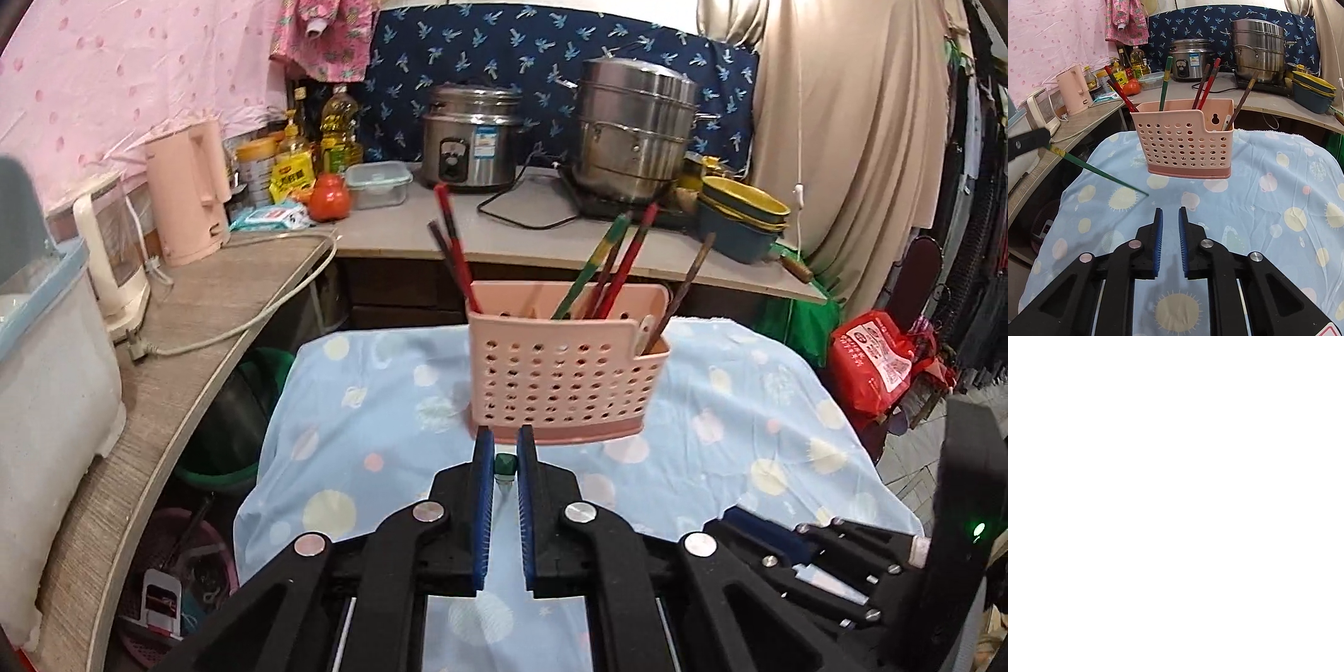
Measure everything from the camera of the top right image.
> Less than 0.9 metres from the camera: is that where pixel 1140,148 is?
Yes
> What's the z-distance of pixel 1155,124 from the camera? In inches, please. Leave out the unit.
10.7
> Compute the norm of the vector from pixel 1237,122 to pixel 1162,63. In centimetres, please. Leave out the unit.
82.9
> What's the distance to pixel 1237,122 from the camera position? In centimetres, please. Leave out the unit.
63.3
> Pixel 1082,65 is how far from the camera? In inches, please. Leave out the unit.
28.2
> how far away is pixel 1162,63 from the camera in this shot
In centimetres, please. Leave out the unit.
105.3
